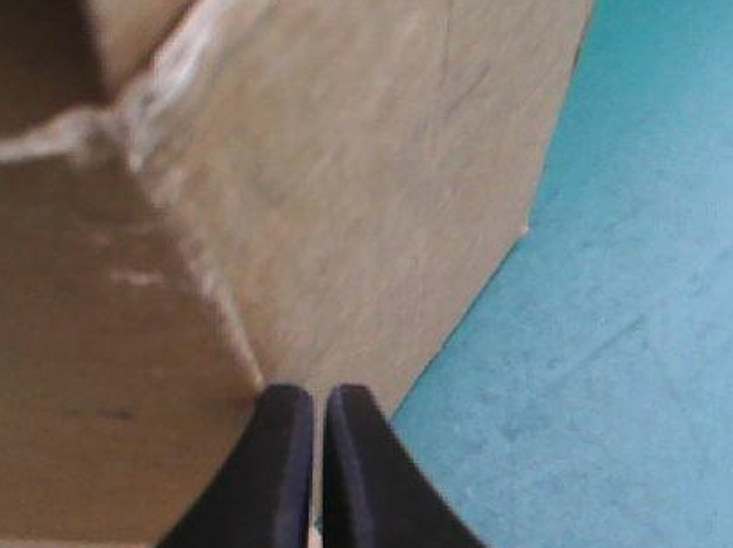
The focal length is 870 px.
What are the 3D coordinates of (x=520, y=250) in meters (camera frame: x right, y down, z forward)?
(0.043, -0.007, 0.248)

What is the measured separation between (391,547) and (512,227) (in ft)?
0.52

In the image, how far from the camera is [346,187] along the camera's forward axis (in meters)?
0.12

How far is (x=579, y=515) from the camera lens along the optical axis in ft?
0.72

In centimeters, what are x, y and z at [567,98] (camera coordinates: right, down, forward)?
(6.1, -5.4, 27.1)

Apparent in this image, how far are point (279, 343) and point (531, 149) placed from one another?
0.10 m

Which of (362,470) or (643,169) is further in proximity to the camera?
(643,169)

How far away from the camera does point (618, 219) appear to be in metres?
0.25

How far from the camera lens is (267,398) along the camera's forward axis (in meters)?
0.11

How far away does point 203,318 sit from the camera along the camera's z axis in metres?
0.10

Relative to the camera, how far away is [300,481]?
0.10 m

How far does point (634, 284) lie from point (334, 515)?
0.17 metres

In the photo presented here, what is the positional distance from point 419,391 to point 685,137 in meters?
0.11

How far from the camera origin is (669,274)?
247 mm

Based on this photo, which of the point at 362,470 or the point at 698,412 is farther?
the point at 698,412

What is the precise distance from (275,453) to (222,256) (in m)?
0.02

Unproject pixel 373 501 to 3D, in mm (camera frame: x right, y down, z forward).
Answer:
(1, 23, 90)

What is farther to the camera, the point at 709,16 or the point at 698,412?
the point at 709,16

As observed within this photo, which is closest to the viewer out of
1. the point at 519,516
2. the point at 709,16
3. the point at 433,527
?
the point at 433,527

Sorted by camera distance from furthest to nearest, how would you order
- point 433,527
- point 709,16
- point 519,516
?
point 709,16 > point 519,516 > point 433,527

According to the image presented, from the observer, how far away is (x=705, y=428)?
0.23m

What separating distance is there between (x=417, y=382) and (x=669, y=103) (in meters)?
0.12

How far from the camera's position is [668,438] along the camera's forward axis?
22.8 cm
